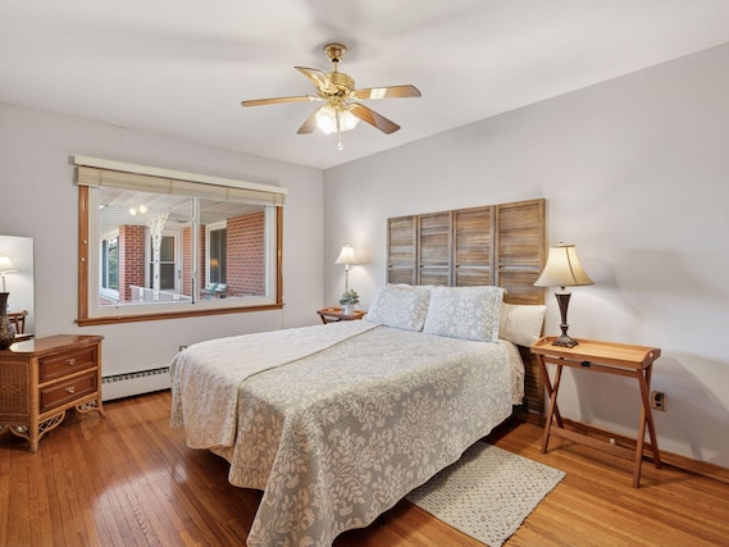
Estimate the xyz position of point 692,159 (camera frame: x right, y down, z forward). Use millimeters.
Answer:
(2014, -701, 2365)

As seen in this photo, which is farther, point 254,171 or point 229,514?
point 254,171

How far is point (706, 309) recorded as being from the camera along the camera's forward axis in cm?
233

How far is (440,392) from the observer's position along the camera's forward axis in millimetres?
2165

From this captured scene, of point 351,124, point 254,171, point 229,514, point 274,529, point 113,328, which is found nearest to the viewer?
point 274,529

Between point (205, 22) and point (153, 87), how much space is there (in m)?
1.00

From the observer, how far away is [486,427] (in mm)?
2514

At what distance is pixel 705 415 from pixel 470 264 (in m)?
1.83

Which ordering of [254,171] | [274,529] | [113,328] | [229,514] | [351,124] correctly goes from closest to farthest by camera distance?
[274,529] → [229,514] → [351,124] → [113,328] → [254,171]

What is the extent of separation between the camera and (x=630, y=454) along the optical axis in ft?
7.55

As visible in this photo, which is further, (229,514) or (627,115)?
(627,115)

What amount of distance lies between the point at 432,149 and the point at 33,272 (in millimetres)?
3641

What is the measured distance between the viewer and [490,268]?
3299mm

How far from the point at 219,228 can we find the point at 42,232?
67.5 inches

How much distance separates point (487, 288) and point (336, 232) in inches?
95.6

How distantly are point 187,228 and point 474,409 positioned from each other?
3.45 metres

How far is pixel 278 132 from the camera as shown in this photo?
364 cm

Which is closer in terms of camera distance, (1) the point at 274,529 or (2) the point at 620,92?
(1) the point at 274,529

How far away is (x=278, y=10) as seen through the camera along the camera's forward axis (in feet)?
6.35

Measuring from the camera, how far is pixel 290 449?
60.4 inches

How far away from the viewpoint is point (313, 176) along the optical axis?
5.02m

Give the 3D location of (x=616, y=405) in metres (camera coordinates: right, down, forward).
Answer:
(1.75, 0.92, 2.67)

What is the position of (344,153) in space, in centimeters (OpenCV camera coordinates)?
(-24, -138, 437)
